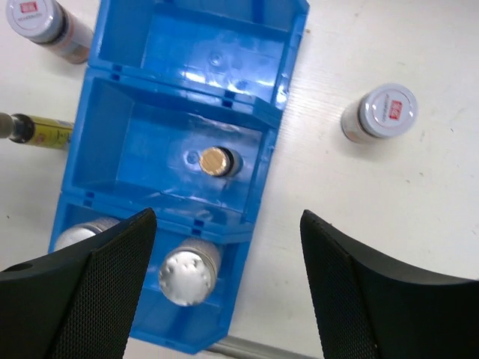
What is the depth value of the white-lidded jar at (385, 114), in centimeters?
Depth: 33.8cm.
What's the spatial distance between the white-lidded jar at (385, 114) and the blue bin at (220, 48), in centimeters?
My estimate is 25.2cm.
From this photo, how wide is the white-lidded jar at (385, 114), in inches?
2.3in, roughly.
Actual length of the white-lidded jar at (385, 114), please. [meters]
Looks like 0.100m.
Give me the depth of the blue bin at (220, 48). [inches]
Approximately 17.2in.
